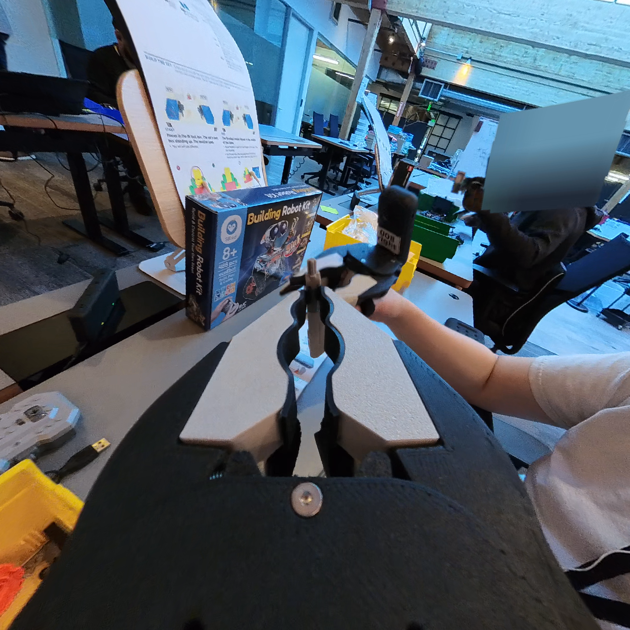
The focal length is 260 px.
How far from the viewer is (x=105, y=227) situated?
6.527ft

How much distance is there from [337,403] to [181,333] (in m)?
0.460

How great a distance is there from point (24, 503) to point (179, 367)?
21.6cm

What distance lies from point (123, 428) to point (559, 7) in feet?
23.765

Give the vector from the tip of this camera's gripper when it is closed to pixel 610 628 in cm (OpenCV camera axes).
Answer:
(26.6, 29.6, 8.5)

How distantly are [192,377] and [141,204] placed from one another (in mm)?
2839

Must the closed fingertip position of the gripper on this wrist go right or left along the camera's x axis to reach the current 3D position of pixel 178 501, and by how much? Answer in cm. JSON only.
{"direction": "left", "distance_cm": 2.5}

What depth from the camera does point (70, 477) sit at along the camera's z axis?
0.909ft

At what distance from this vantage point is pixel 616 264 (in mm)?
1080

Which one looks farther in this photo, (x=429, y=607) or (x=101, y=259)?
(x=101, y=259)

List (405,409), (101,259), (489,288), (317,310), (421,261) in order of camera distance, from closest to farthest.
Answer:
1. (405,409)
2. (317,310)
3. (421,261)
4. (489,288)
5. (101,259)

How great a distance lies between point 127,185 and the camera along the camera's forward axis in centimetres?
234.6

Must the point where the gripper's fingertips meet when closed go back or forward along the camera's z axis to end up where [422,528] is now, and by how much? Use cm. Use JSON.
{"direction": "back", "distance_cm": 10.7}

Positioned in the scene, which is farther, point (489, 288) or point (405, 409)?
point (489, 288)

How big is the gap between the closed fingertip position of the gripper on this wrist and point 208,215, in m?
0.273

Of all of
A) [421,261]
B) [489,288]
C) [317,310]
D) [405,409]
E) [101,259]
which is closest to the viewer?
[405,409]

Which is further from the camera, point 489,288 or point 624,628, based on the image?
point 489,288

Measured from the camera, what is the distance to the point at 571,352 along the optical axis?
232.5 cm

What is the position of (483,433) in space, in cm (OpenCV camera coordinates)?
(4.1, 2.9, 6.5)

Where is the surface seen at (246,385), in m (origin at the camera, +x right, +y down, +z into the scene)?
(-0.020, 0.021, 0.079)

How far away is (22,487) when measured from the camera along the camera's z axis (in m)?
0.201

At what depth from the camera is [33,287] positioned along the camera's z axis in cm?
136.5

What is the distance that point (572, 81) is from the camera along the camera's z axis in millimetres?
4768

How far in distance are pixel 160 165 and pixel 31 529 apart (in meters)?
0.426

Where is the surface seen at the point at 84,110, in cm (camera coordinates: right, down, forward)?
(-111.8, -99.1, 128.0)

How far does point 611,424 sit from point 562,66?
7.583 meters

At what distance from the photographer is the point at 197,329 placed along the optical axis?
48.2cm
